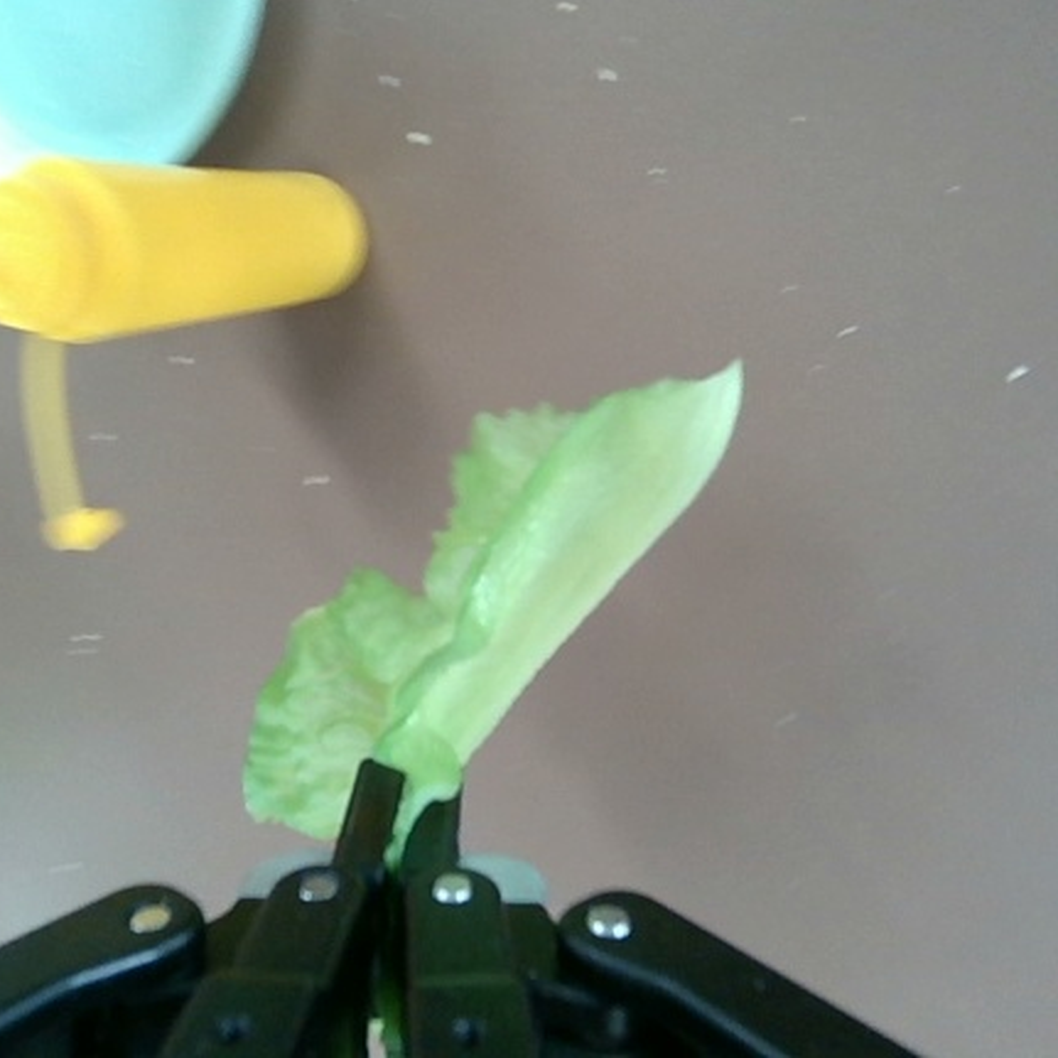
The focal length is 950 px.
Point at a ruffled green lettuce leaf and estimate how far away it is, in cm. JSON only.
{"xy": [533, 543], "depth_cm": 16.7}
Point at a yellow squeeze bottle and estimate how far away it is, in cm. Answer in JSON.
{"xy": [155, 249], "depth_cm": 24.2}
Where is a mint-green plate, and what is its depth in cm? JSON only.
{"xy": [55, 1], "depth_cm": 37.3}
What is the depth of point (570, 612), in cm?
16.9
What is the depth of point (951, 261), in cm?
29.5
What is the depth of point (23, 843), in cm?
52.8
